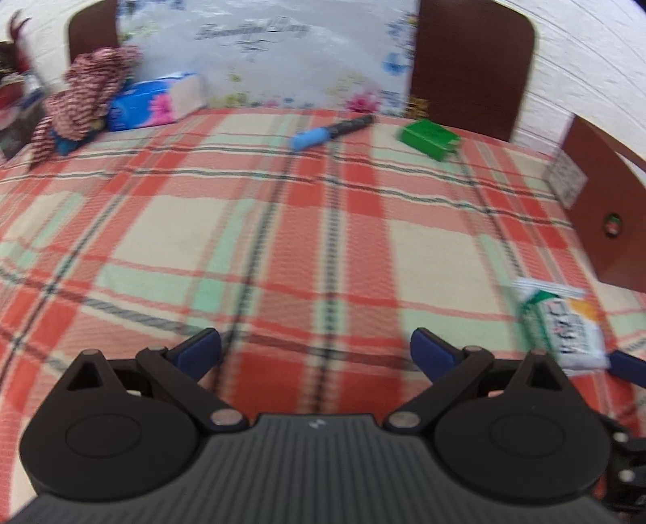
Which is the more faraway one, the packet at 561,323 or pixel 472,103? pixel 472,103
Of pixel 426,39 and pixel 302,436, which one is farther from the camera? pixel 426,39
Which has the lower depth value, pixel 237,114 or pixel 105,169? pixel 105,169
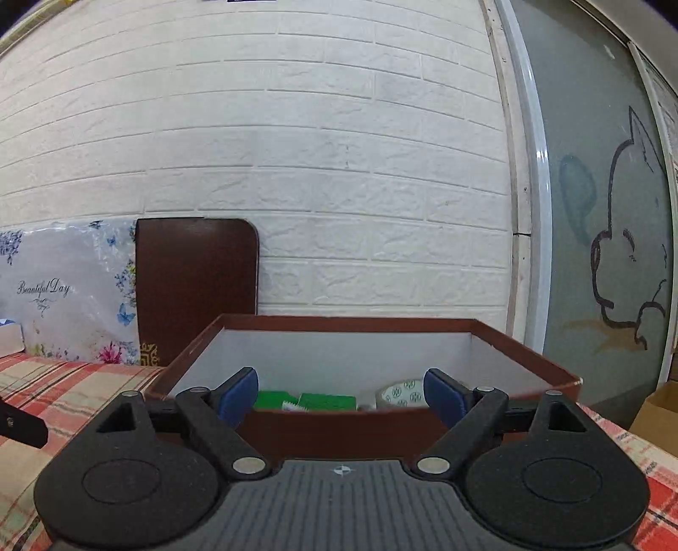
Which is the more faraway one, pixel 403,187 or pixel 436,426? pixel 403,187
Of pixel 95,293 and pixel 350,362, which one is farther from the camera? pixel 95,293
Which has the lower depth value, pixel 338,311 or pixel 299,324? pixel 299,324
